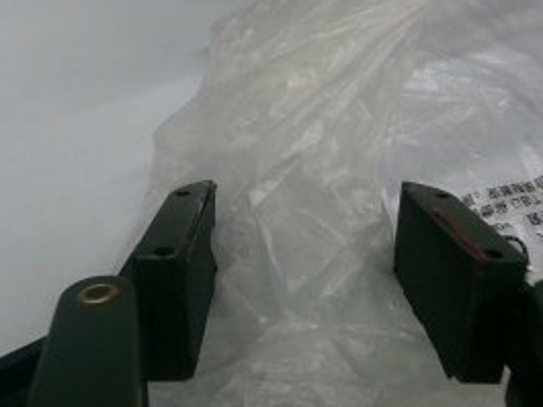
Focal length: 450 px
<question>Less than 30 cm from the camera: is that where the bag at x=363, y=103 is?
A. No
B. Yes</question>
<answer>B. Yes</answer>
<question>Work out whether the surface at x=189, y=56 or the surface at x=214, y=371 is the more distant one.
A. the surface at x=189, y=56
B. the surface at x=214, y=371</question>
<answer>A. the surface at x=189, y=56</answer>
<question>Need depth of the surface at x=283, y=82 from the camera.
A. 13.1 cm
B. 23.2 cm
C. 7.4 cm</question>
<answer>A. 13.1 cm</answer>
